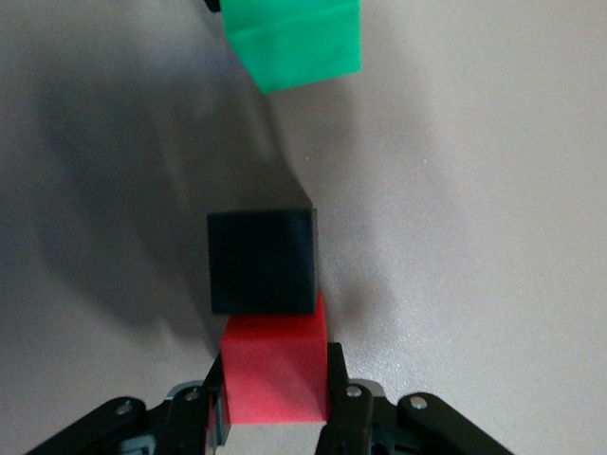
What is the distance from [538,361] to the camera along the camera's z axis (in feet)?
0.532

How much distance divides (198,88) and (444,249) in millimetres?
127

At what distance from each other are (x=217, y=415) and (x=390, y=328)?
3.11 inches

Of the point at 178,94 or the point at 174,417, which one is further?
the point at 178,94

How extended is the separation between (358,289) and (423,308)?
0.030m

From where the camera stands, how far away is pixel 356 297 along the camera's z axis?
0.159 metres

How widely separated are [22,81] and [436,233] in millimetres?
192

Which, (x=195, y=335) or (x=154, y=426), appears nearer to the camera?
(x=154, y=426)

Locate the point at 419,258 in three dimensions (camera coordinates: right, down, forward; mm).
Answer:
(49, 13, 158)

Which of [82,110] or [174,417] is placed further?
[82,110]

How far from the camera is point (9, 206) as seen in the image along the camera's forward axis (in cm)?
16.0

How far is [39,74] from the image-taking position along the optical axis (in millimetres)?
159

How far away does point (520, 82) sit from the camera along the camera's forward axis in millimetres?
159

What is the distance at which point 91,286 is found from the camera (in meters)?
0.162

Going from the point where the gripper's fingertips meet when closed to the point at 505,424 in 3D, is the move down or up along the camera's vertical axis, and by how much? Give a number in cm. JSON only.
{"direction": "down", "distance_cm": 2.8}

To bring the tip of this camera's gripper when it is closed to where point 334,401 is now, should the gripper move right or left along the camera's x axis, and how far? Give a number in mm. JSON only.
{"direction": "right", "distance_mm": 20}

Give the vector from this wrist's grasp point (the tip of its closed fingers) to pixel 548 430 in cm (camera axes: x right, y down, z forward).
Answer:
(12.0, 3.1, 0.0)

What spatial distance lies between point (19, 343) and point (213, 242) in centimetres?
11.4

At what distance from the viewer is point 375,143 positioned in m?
0.159

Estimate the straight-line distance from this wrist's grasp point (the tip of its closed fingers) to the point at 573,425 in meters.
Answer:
0.134

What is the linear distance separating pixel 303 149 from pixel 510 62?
9.8 cm

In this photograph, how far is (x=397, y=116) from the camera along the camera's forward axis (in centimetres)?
15.9

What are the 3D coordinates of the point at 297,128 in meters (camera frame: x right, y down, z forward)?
(-0.004, -0.044, 0.159)

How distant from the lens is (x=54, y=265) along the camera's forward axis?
161 mm

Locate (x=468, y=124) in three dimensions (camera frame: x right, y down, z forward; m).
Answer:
(0.071, -0.046, 0.160)
